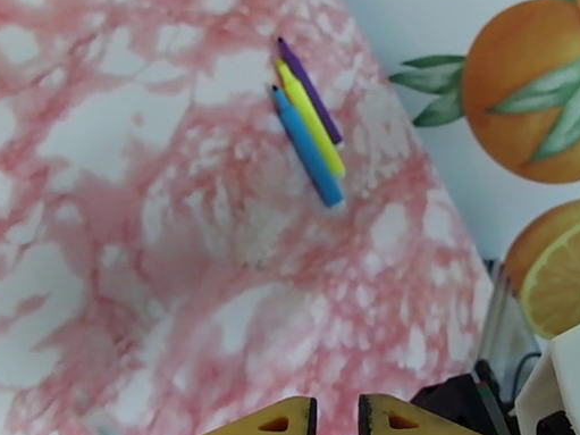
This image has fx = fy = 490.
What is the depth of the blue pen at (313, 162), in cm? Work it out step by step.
Real size: about 11.6 cm
Opposite edges: (273, 88), (336, 204)
Size in pixels = sqrt((336 - 273)^2 + (204 - 88)^2) = 132 px
Distance from the camera = focal length * real size / size in pixels = 490 * 11.6 / 132 = 43.1 cm
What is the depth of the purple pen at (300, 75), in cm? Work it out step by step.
Real size: about 11.6 cm
Opposite edges: (278, 38), (340, 142)
Size in pixels = sqrt((340 - 278)^2 + (142 - 38)^2) = 121 px
Distance from the camera = focal length * real size / size in pixels = 490 * 11.6 / 121 = 47.0 cm
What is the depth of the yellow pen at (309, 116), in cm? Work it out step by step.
Real size: about 11.9 cm
Opposite edges: (278, 61), (342, 175)
Size in pixels = sqrt((342 - 278)^2 + (175 - 61)^2) = 131 px
Distance from the camera = focal length * real size / size in pixels = 490 * 11.9 / 131 = 44.5 cm
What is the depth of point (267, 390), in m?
0.308
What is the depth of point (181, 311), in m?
0.280
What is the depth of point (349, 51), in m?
0.562
